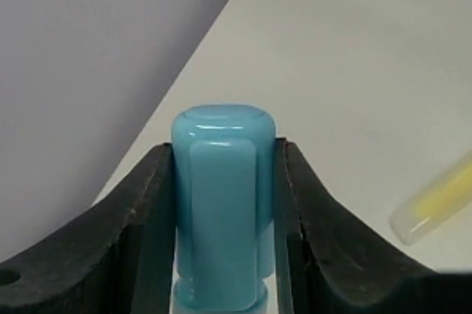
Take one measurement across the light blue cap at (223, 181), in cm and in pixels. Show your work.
Real size ≈ 4.9 cm
Opposite edges: (223, 105), (223, 310)
Apparent size = 310 - 105 = 205 px
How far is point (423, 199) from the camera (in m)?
0.40
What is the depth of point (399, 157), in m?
0.43
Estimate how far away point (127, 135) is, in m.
0.64
